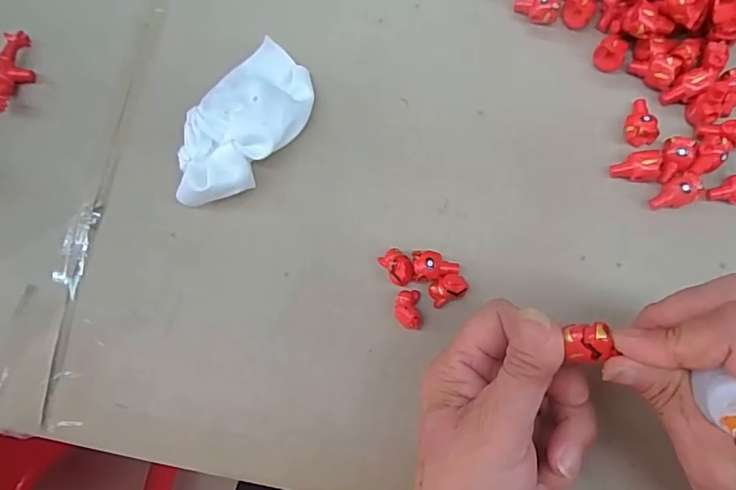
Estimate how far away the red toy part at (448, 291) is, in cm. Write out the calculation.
Endpoints: (429, 297), (465, 280)
Real size ≈ 2.1 cm
Size in the image = √((465 - 429)² + (297 - 280)²) = 40 px
Focal length ≈ 490 px
Distance from the camera = focal length · real size / size in the image = 490 · 2.1 / 40 = 25.7 cm
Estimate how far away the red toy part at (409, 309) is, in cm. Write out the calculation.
Endpoints: (406, 289), (409, 329)
Real size ≈ 2.2 cm
Size in the image = √((409 - 406)² + (329 - 289)²) = 40 px
Distance from the camera = focal length · real size / size in the image = 490 · 2.2 / 40 = 26.9 cm
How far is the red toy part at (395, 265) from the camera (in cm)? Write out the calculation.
Endpoints: (388, 250), (410, 282)
Real size ≈ 2.1 cm
Size in the image = √((410 - 388)² + (282 - 250)²) = 39 px
Distance from the camera = focal length · real size / size in the image = 490 · 2.1 / 39 = 26.4 cm
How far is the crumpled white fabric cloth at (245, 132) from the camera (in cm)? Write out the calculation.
Endpoints: (295, 62), (176, 200)
Real size ≈ 10.0 cm
Size in the image = √((295 - 176)² + (200 - 62)²) = 182 px
Distance from the camera = focal length · real size / size in the image = 490 · 10.0 / 182 = 26.9 cm
